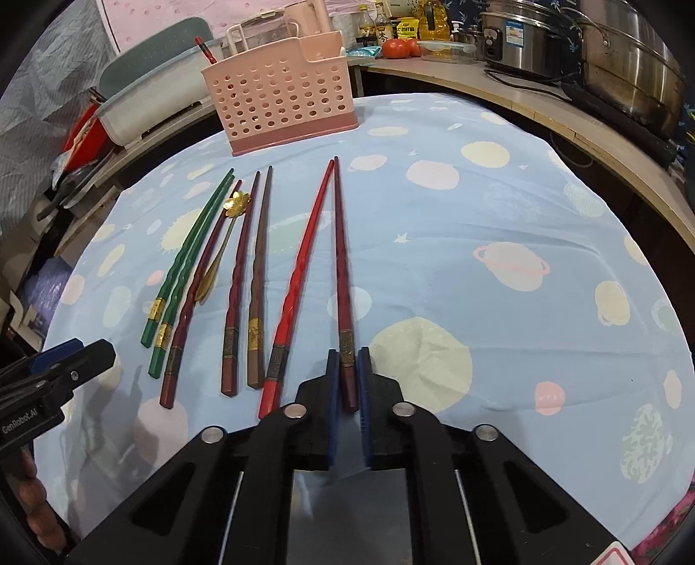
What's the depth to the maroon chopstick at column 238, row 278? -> About 16.9 cm.
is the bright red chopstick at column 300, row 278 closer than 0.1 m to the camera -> No.
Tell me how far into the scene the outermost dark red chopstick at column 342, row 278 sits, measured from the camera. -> About 15.5 cm.
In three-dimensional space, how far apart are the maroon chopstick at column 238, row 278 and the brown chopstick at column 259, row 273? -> About 1.6 cm.
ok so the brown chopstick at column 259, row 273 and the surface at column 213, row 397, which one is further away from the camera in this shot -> The brown chopstick at column 259, row 273.
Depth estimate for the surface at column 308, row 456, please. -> About 6.5 cm.
